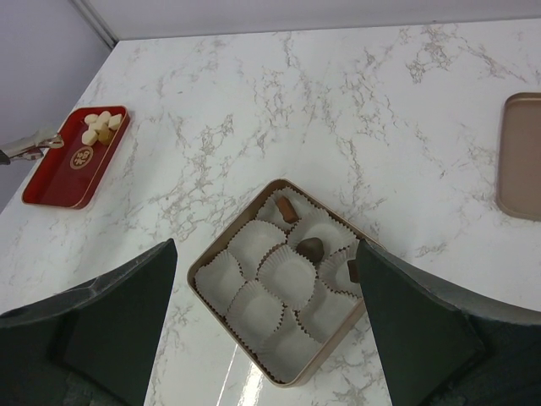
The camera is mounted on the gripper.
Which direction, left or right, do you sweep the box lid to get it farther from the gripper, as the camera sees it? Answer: Right
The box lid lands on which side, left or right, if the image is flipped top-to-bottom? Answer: Right
